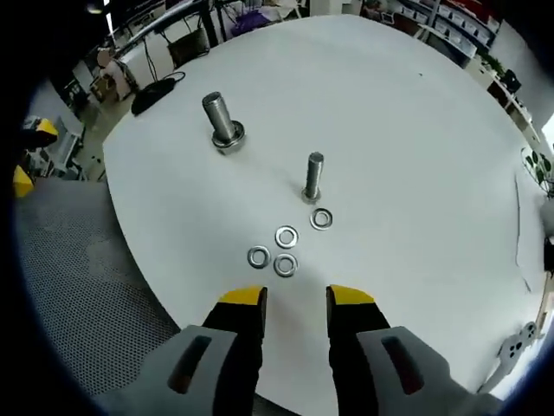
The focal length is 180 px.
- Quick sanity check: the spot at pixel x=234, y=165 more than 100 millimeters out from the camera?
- Yep
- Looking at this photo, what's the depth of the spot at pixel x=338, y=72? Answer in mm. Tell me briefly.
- 235 millimeters, roughly.
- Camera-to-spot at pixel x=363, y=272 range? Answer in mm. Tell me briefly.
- 137 millimeters from the camera.
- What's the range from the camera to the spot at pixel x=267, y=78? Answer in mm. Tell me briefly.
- Looks like 233 millimeters.
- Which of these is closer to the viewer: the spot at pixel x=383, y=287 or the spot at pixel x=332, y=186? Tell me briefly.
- The spot at pixel x=383, y=287, it seems.
